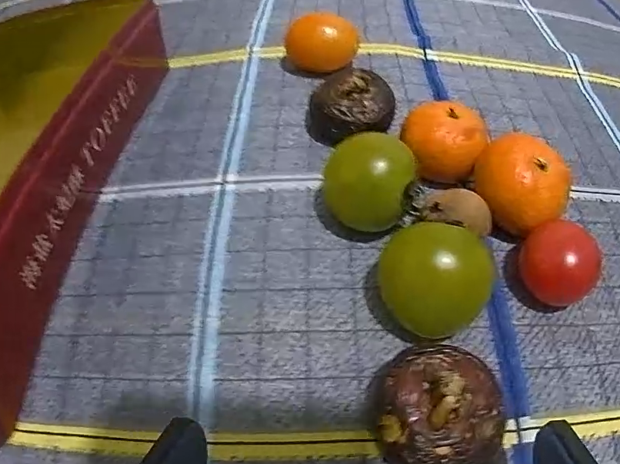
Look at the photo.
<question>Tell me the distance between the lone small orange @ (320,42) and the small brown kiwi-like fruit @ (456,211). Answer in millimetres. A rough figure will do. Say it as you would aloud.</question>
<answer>one hundred twenty-seven millimetres</answer>
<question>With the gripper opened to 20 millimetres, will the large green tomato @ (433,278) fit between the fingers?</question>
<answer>no</answer>
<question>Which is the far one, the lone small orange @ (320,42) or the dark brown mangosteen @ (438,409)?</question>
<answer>the lone small orange</answer>
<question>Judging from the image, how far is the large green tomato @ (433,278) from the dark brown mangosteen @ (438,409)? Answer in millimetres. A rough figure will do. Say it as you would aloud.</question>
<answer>thirty-nine millimetres</answer>
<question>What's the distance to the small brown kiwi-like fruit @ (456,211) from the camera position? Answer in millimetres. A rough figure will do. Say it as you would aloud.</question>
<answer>one hundred sixty-one millimetres</answer>
